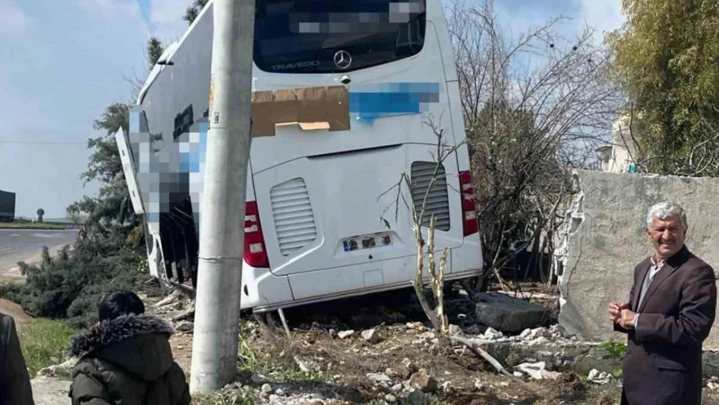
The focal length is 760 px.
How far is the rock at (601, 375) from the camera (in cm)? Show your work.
Opposite edges: (588, 374), (611, 380)
Actual size ≈ 19.2 cm
Apparent size = √((611 - 588)² + (380 - 374)²) = 24 px
Distance = focal length · actual size / apparent size = 760 · 19.2 / 24 = 608.0 cm
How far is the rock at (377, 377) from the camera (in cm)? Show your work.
Opposite edges: (367, 377), (389, 377)
Actual size ≈ 16.5 cm
Apparent size = 389 - 367 = 22 px
Distance = focal length · actual size / apparent size = 760 · 16.5 / 22 = 570.0 cm
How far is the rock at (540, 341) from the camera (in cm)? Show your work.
Opposite edges: (527, 342), (550, 340)
Actual size ≈ 19.6 cm
Apparent size = √((550 - 527)² + (342 - 340)²) = 23 px
Distance = focal length · actual size / apparent size = 760 · 19.6 / 23 = 647.7 cm
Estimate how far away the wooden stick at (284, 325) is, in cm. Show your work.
Opposite edges: (279, 308), (291, 341)
Actual size ≈ 31.2 cm
Apparent size = √((291 - 279)² + (341 - 308)²) = 35 px
Distance = focal length · actual size / apparent size = 760 · 31.2 / 35 = 677.5 cm
